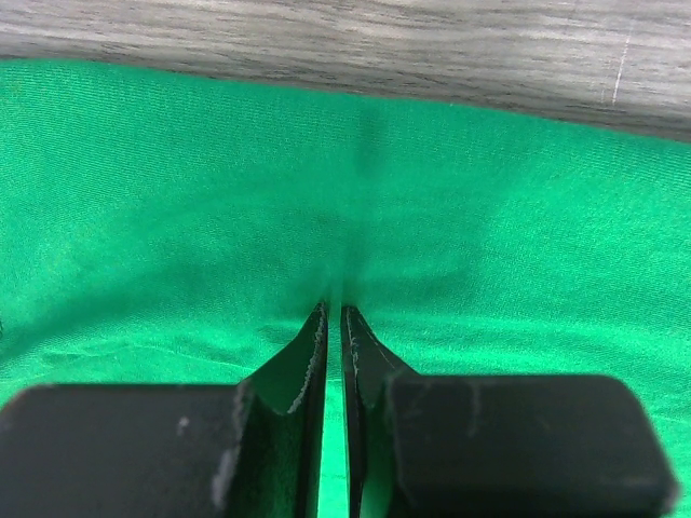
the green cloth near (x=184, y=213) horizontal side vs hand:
Left.
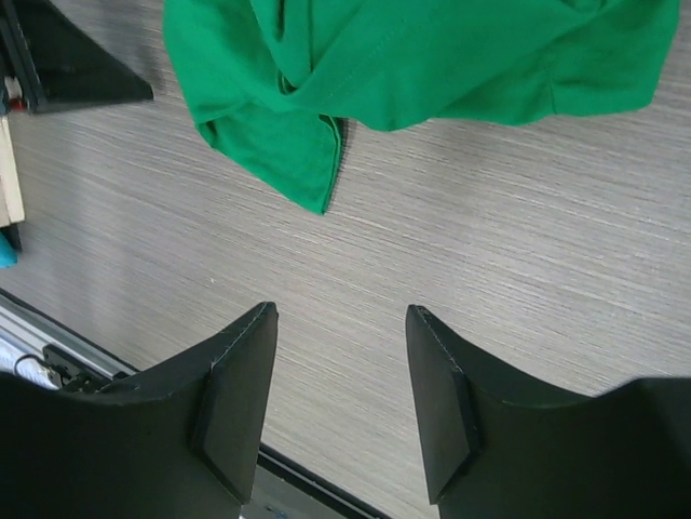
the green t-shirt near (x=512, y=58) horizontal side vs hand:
Right.
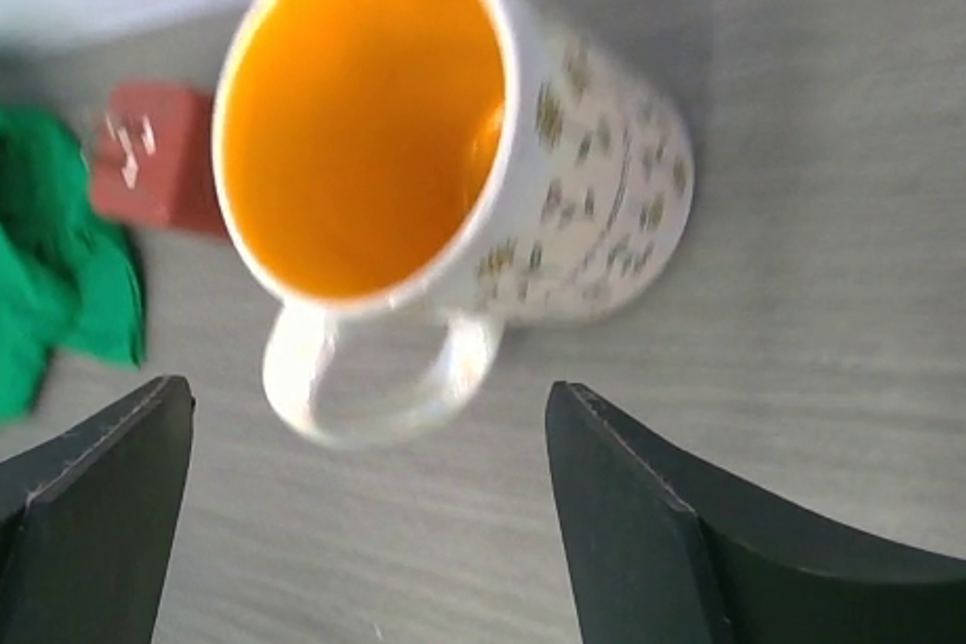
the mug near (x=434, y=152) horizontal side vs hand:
Right.
